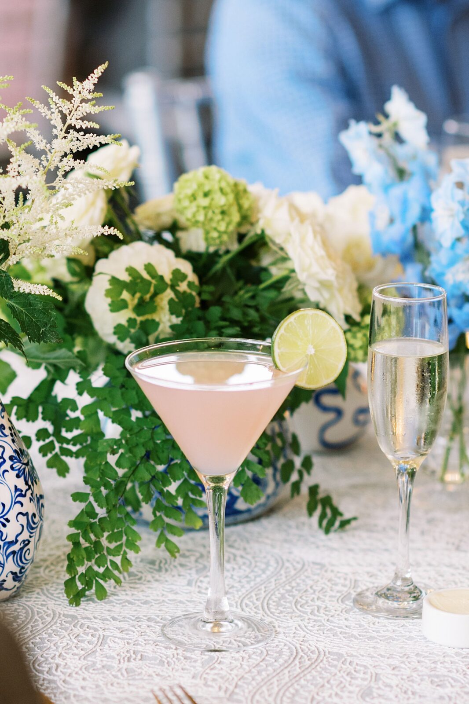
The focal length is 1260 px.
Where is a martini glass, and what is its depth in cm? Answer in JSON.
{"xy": [216, 448], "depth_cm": 76.4}
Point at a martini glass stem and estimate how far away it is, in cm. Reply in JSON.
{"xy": [217, 546], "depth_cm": 78.0}
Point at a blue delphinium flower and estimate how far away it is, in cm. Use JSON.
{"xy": [395, 173], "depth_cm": 94.6}
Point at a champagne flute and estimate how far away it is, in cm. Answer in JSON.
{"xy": [404, 412], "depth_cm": 78.8}
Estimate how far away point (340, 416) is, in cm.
104.3
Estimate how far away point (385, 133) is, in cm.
95.8
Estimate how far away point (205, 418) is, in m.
0.75
